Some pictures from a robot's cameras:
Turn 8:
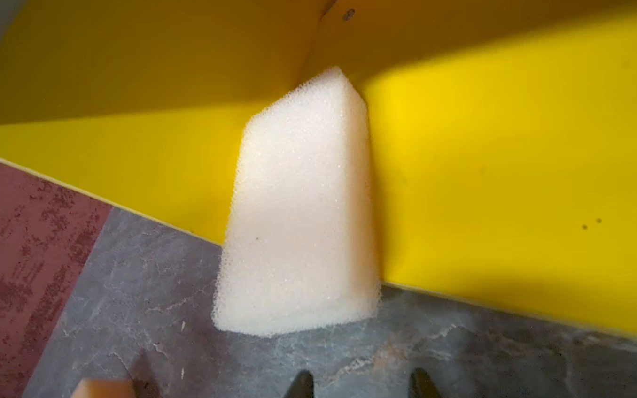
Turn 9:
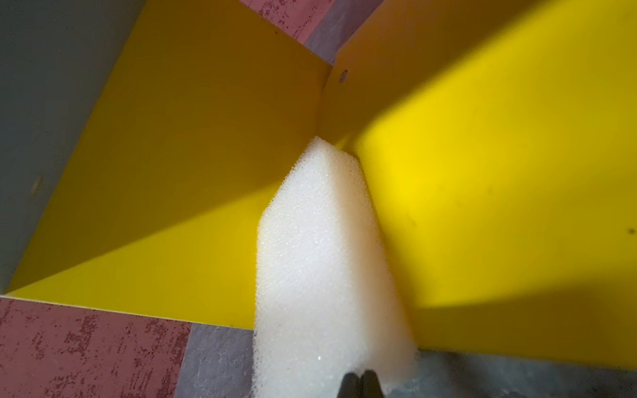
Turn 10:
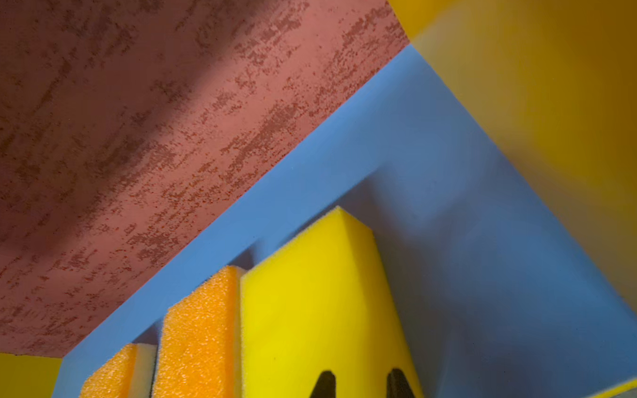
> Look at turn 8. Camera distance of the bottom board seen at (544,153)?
106 mm
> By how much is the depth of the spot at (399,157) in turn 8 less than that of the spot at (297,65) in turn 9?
99 mm
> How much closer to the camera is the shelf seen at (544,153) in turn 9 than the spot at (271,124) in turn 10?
261 mm
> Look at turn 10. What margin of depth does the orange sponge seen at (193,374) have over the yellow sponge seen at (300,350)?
58 mm
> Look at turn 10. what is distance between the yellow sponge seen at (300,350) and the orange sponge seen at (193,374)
93 mm
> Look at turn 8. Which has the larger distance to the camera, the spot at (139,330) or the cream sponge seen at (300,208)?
The spot at (139,330)
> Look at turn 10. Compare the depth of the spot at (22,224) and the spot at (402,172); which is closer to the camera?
The spot at (402,172)
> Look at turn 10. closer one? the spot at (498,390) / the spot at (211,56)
The spot at (498,390)
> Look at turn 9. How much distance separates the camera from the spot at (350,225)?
134 mm
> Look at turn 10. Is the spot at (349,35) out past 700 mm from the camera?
No
